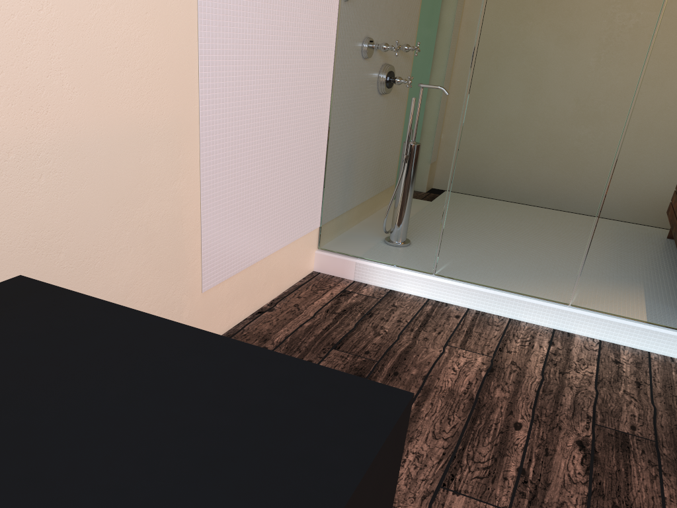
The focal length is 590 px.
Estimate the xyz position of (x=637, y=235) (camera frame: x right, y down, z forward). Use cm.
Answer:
(131, -19, 257)

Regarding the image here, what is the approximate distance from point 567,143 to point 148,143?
1.76 meters

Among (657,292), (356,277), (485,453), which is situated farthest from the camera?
(356,277)

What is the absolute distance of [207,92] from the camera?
6.63ft

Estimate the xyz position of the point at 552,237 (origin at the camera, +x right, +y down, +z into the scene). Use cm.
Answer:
(100, -18, 273)

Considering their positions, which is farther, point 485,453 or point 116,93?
point 485,453

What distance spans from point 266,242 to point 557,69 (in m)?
1.46

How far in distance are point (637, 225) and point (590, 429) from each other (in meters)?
0.97

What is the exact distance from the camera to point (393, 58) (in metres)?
2.74

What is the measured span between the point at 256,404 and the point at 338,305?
6.94 ft

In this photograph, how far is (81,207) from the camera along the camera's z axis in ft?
5.38

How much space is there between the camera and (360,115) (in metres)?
2.90

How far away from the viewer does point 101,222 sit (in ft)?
5.65

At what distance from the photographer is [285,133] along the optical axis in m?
2.60

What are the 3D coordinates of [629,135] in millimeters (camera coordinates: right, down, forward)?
(1217, -594, 2448)

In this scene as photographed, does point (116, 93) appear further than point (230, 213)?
No

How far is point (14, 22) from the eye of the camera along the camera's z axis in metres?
1.33

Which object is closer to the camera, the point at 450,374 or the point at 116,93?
the point at 116,93

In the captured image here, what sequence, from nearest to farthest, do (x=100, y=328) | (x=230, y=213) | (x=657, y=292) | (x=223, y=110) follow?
(x=100, y=328), (x=223, y=110), (x=230, y=213), (x=657, y=292)

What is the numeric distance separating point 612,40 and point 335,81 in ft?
4.06

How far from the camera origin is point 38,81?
142cm

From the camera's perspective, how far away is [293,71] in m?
2.53

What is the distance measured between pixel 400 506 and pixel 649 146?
1.79 meters
